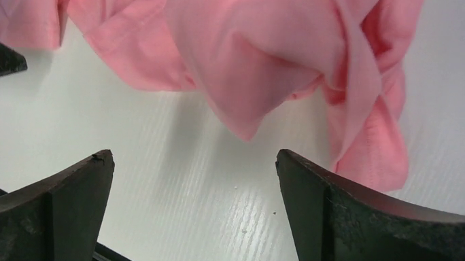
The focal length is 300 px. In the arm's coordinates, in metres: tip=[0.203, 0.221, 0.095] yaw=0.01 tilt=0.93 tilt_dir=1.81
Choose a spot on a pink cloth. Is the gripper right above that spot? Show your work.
Pink cloth: at (251, 28)
Where the gripper would land: (229, 145)
Gap right in the picture ≈ 0.027 m
Gap up in the picture ≈ 0.071 m
Picture right, in the arm's axes = (cos(yaw), sin(yaw)) = (cos(0.01), sin(0.01)) = (1.000, 0.010)
Picture up, in the arm's axes = (-sin(yaw), cos(yaw)) = (-0.010, 1.000)
Move = gap right × picture right + gap up × picture up = 0.027 × (1.000, 0.010) + 0.071 × (-0.010, 1.000) = (0.026, 0.071) m
New position = tip + move = (0.203, 0.221) + (0.026, 0.071) = (0.229, 0.292) m
Distance to move = √(0.026² + 0.071²) = 0.076 m
Lined up (within 0.02 m)? 0.076 ≥ 0.02, so no
